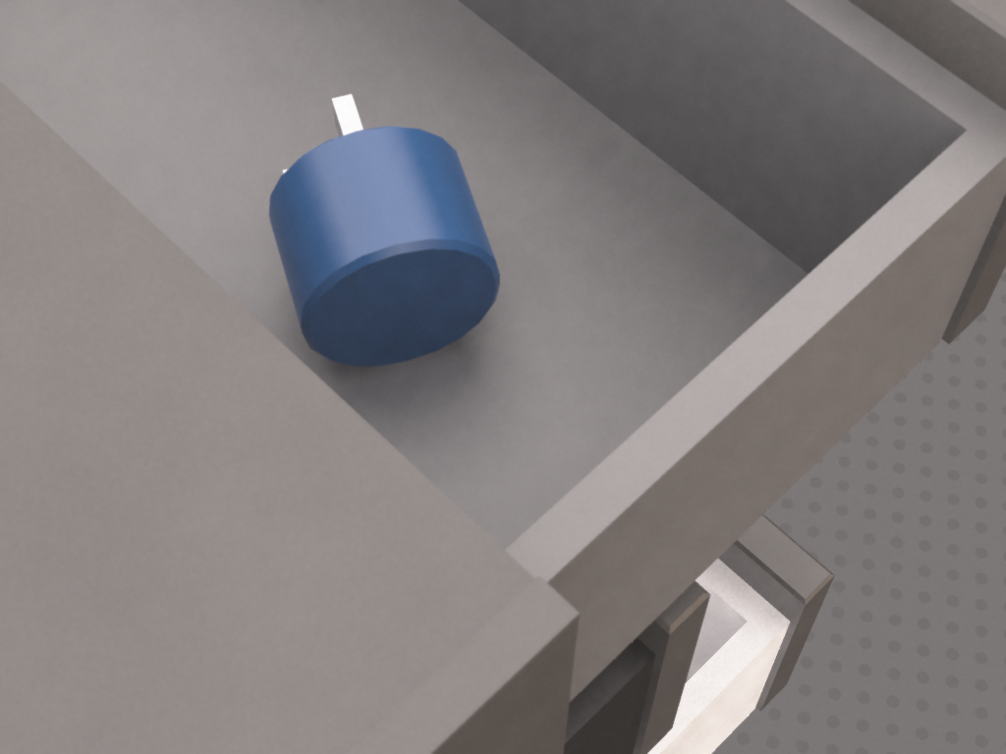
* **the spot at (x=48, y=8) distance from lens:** 39.3 centimeters
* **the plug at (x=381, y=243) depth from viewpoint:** 31.2 centimeters
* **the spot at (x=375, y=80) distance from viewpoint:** 38.3 centimeters
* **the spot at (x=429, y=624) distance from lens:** 22.0 centimeters
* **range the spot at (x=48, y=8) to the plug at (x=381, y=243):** 13.1 centimeters
